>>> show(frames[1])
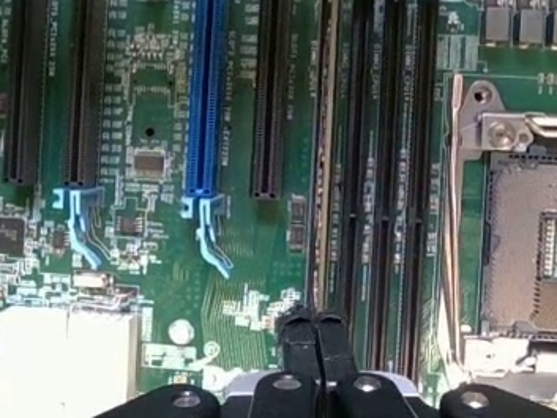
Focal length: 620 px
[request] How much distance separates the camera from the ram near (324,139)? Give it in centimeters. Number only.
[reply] 19.7
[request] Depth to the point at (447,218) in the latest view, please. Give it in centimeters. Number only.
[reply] 19.9
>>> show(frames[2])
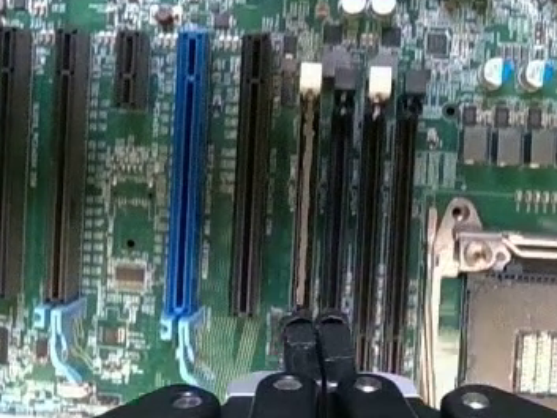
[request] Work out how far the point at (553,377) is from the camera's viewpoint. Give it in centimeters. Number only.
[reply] 20.2
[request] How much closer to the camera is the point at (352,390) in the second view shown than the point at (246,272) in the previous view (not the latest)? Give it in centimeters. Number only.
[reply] 8.7
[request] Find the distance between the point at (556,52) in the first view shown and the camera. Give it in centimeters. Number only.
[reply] 19.5
